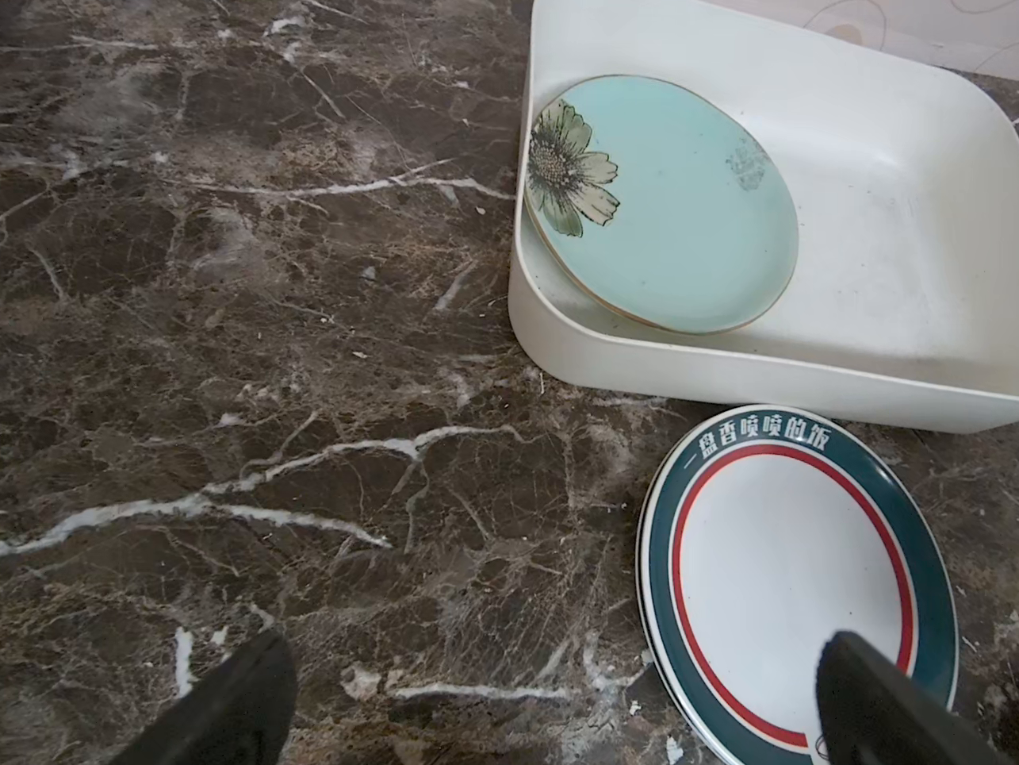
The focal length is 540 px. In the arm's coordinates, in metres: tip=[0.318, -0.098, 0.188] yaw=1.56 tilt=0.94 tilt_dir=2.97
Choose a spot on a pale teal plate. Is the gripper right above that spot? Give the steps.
Pale teal plate: at (662, 210)
Where the gripper would land: (463, 659)
Error right in the picture ≈ 0.117 m
Error up in the picture ≈ 0.258 m
Picture right, in the arm's axes = (cos(yaw), sin(yaw)) = (cos(1.56), sin(1.56)) = (0.011, 1.000)
Picture up, in the arm's axes = (-sin(yaw), cos(yaw)) = (-1.000, 0.011)
Move = error right * picture right + error up * picture up = 0.117 * (0.011, 1.000) + 0.258 * (-1.000, 0.011) = (-0.257, 0.120) m
New position = tip + move = (0.318, -0.098) + (-0.257, 0.120) = (0.061, 0.022) m
Length of the move = sqrt((-0.257)^2 + 0.120^2) = 0.284 m
Lined up (within 0.02 m)? 0.284 >= 0.02, so no
